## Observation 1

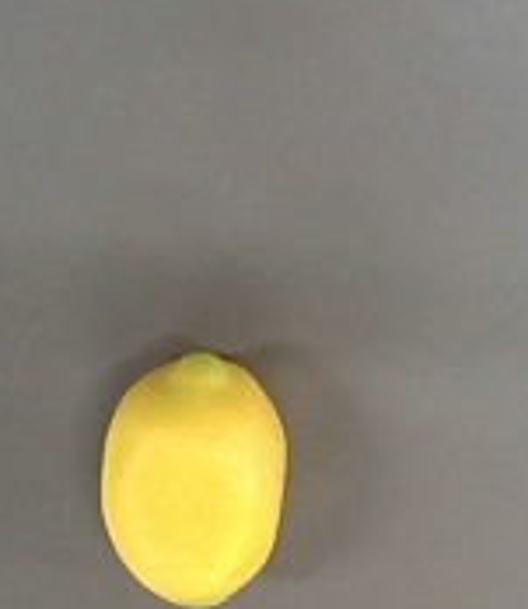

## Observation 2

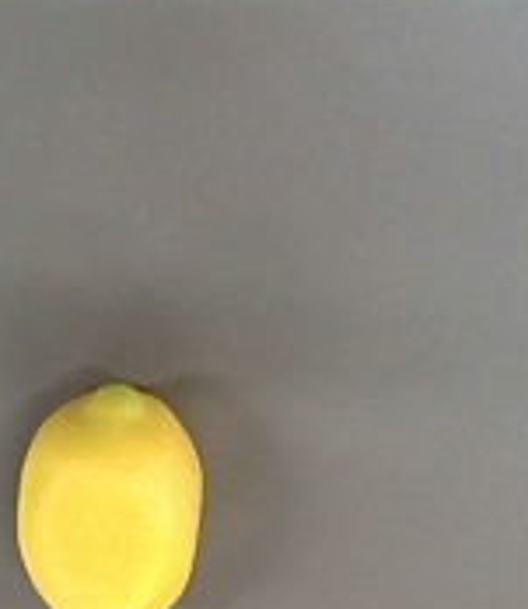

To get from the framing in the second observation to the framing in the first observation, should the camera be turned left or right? left
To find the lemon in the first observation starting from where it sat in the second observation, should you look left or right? right
